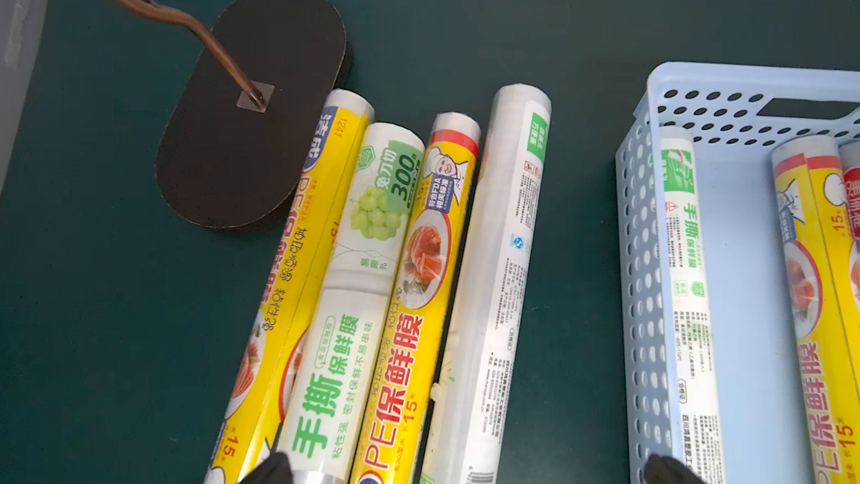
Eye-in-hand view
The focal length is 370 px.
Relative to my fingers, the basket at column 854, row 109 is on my right.
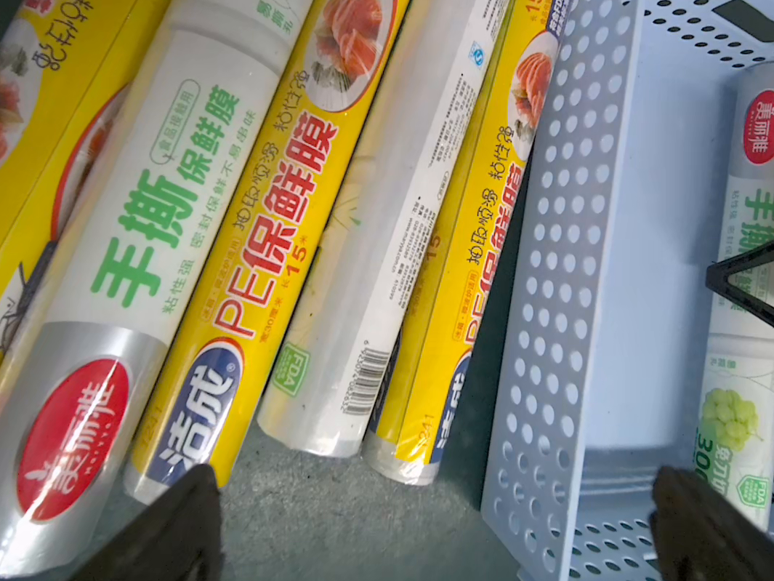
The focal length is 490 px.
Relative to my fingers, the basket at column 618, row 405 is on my right.
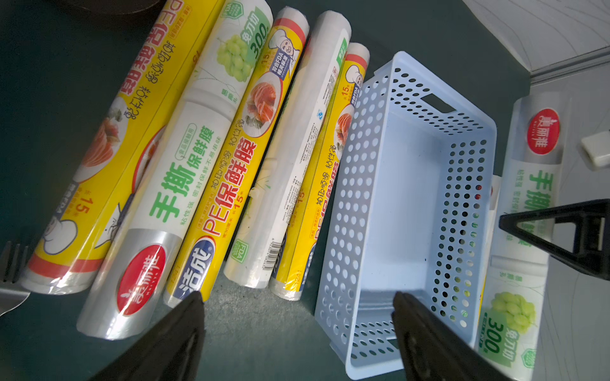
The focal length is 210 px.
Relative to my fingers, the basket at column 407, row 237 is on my right.
